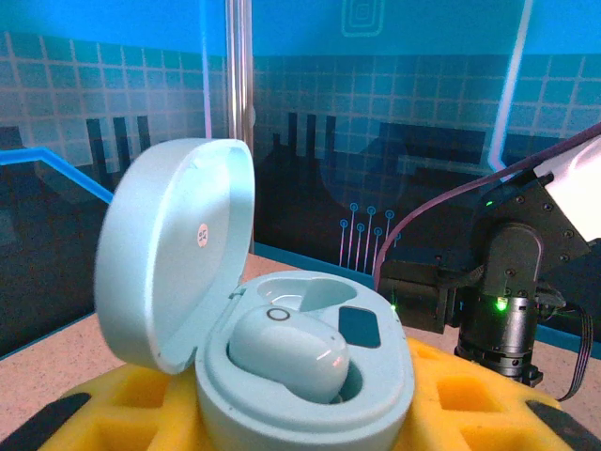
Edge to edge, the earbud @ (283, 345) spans 1.1 centimetres.
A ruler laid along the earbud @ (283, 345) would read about 2.0 centimetres.
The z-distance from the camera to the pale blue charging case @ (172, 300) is 6.8 centimetres.
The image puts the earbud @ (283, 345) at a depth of 5.6 centimetres.
